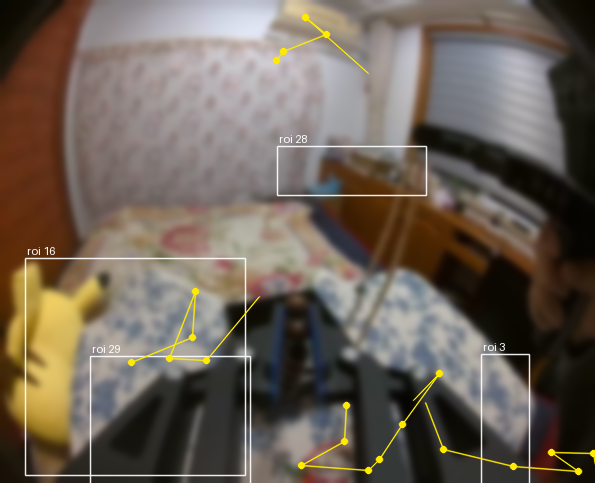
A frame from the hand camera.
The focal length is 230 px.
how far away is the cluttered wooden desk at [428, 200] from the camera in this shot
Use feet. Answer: Approximately 5 feet
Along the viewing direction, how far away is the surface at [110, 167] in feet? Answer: Approximately 4 feet
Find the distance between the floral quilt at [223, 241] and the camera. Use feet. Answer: Approximately 3 feet
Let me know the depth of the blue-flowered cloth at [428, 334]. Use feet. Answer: Approximately 1 foot
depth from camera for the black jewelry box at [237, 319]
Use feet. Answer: Approximately 1 foot
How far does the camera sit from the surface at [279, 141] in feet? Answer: Approximately 6 feet
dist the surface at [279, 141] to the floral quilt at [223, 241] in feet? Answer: Approximately 4 feet
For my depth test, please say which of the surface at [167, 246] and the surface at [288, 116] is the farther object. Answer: The surface at [288, 116]
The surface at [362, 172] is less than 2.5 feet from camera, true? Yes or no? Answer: No
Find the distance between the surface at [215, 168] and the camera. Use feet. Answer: Approximately 6 feet
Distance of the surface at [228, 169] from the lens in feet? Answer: Approximately 6 feet
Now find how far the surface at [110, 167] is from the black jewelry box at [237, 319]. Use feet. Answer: Approximately 7 feet
